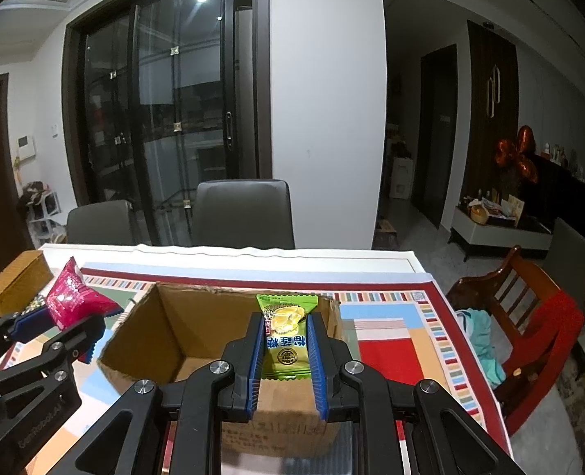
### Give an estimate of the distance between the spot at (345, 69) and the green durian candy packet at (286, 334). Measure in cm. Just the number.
129.8

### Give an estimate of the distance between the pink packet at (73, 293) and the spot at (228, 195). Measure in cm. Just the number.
80.7

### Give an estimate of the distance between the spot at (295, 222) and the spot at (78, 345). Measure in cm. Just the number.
133.9

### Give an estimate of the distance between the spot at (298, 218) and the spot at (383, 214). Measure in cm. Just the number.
172.7

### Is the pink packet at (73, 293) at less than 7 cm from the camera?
Nope

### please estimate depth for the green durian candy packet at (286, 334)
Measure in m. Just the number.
0.104

